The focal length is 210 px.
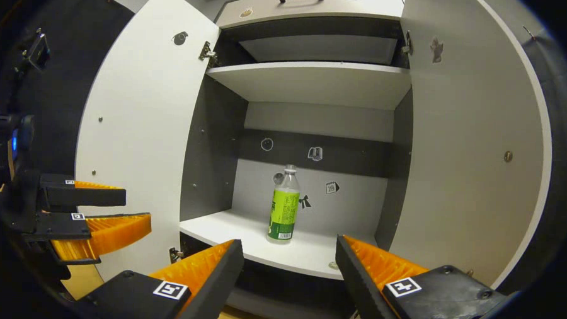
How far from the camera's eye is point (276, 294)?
0.460 metres

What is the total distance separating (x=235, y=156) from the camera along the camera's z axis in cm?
65.7

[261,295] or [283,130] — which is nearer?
[261,295]

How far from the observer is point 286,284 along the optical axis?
20.44 inches

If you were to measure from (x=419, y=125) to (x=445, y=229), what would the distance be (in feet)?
0.653

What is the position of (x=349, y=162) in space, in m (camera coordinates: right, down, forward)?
(0.191, 0.013, 0.556)

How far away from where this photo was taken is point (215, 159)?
1.810 feet

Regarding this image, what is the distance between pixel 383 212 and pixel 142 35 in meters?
0.726

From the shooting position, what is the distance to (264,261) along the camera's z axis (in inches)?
13.84

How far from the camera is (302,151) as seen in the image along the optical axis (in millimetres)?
601

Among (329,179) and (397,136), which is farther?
(329,179)

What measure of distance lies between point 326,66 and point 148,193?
463 millimetres

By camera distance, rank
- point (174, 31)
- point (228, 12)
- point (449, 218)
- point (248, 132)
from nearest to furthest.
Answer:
1. point (449, 218)
2. point (174, 31)
3. point (228, 12)
4. point (248, 132)

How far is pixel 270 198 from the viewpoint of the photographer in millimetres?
623

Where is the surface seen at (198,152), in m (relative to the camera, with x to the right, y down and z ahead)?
(-0.218, -0.017, 0.480)

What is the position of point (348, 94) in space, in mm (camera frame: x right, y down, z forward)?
(169, -190, 476)

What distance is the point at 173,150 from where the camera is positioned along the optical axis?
39.5 cm

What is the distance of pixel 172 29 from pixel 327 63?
0.350m

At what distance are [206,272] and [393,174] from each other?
0.485 meters

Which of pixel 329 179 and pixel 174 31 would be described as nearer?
pixel 174 31

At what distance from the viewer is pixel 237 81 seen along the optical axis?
1.642 ft

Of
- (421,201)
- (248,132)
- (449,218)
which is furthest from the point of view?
(248,132)

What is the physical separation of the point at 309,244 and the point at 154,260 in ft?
1.251
